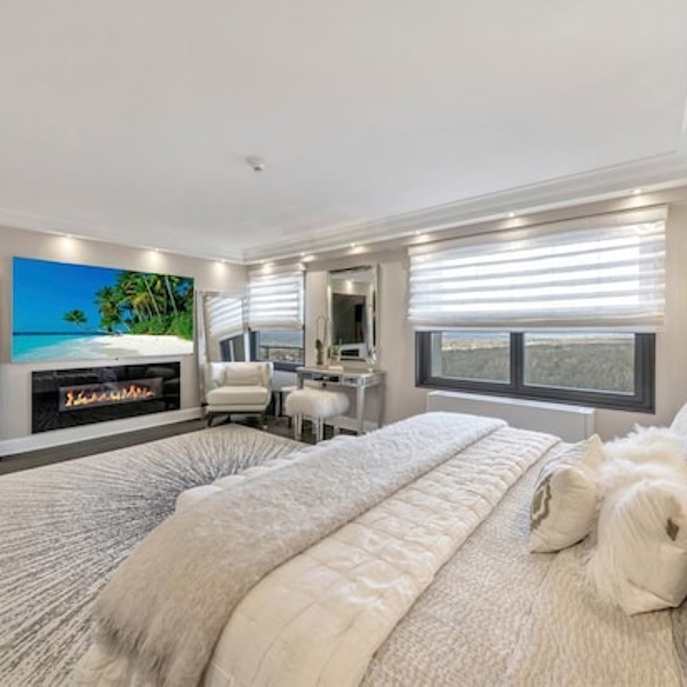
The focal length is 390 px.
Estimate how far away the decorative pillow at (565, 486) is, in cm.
123.8
